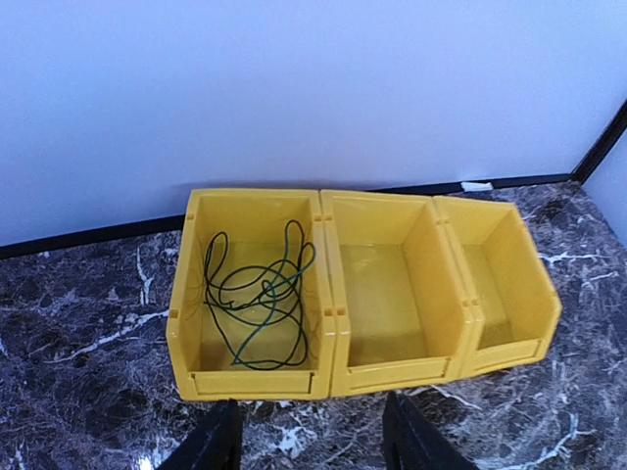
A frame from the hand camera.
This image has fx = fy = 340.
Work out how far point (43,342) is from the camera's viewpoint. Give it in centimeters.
26.2cm
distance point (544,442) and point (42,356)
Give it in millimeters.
539mm
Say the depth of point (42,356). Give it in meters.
0.253m
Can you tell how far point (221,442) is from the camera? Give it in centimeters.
7.7cm
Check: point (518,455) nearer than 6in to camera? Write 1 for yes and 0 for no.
0
